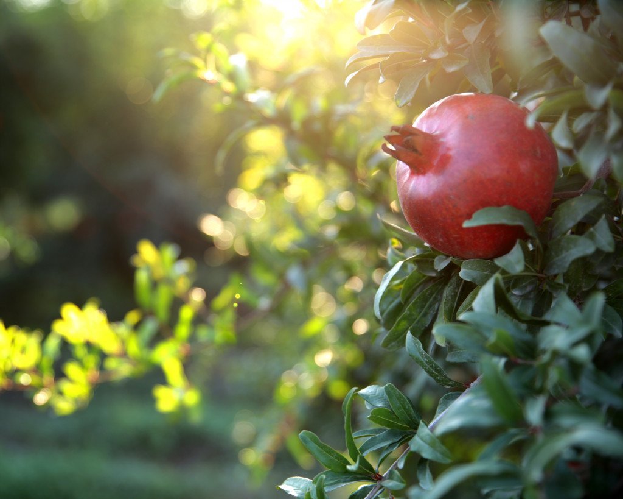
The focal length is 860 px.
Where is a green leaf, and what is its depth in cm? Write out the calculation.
Pixel: (349, 432)
Opposite edges: (348, 392), (363, 469)
Size in pixels = √((363 − 348)² + (469 − 392)²) = 78 px
Actual size ≈ 4.5 cm
Distance = focal length × actual size / size in pixels = 860 × 4.5 / 78 = 49.6 cm
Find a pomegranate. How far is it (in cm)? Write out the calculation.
Pixel: (471, 172)
Opposite edges: (403, 207), (547, 134)
Size in pixels = √((547 − 403)² + (207 − 134)²) = 161 px
Actual size ≈ 8.9 cm
Distance = focal length × actual size / size in pixels = 860 × 8.9 / 161 = 47.5 cm
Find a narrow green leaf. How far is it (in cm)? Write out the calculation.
Pixel: (578, 52)
Opposite edges: (543, 25), (611, 78)
Size in pixels = √((611 − 543)² + (78 − 25)²) = 86 px
Actual size ≈ 4.2 cm
Distance = focal length × actual size / size in pixels = 860 × 4.2 / 86 = 42.0 cm
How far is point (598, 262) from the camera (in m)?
0.480
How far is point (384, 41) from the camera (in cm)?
51.8
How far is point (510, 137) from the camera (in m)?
0.464
